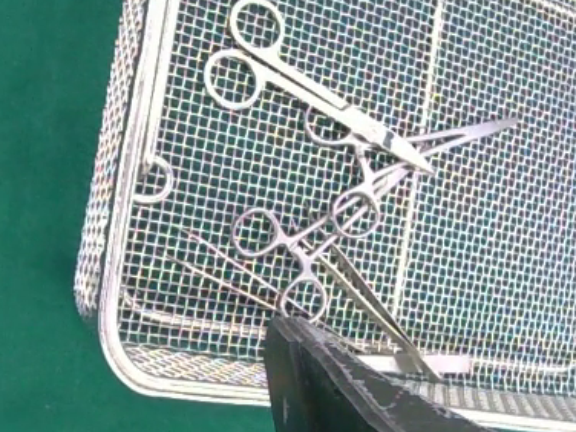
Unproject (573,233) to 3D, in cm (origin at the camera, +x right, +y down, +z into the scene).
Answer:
(16.6, 1.1, 42.6)

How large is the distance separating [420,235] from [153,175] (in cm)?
18.1

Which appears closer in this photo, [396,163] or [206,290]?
[206,290]

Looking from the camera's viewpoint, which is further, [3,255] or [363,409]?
[3,255]

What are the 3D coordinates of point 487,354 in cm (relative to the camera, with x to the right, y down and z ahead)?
(10.8, 7.7, 39.0)

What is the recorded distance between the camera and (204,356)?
291 millimetres

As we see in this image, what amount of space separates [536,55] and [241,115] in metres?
0.199

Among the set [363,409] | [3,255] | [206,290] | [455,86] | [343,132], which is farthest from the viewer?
[455,86]

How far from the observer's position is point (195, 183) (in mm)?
295

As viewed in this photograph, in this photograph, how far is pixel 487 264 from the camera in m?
0.391

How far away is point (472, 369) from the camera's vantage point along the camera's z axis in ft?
1.260

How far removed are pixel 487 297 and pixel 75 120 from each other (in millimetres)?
249

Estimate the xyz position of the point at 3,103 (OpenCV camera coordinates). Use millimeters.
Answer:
(-116, -47, 255)

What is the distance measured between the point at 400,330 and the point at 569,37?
8.36 inches

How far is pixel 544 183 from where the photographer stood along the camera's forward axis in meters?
0.414

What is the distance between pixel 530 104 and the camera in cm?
40.9

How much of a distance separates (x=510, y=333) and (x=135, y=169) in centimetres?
26.6

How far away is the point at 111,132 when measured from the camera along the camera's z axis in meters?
0.245

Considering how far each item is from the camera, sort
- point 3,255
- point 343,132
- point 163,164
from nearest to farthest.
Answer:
point 163,164, point 3,255, point 343,132

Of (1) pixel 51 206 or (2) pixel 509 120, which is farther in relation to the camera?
(2) pixel 509 120

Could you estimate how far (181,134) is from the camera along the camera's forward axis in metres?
0.292

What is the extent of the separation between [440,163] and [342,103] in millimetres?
76

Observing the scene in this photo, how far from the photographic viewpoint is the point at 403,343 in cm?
35.0
